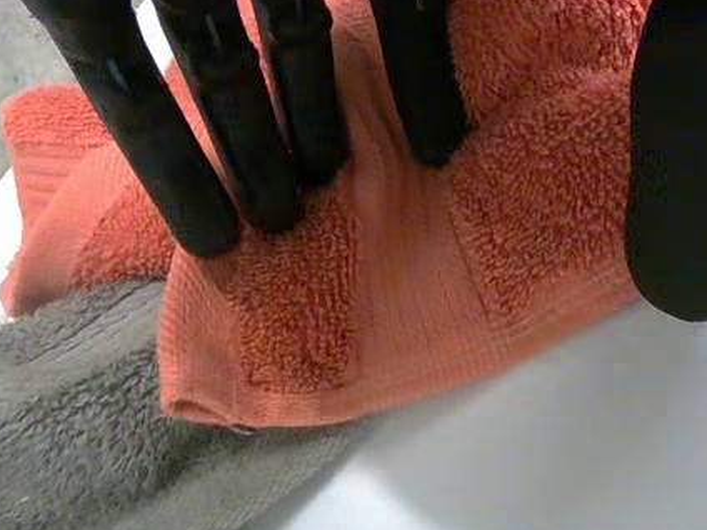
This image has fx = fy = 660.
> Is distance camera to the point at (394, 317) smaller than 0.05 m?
No.
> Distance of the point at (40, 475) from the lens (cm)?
14.3
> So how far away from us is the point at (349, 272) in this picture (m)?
0.124
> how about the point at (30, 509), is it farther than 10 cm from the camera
Yes.
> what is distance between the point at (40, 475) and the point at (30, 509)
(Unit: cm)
0.7
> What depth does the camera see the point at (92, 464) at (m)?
0.142
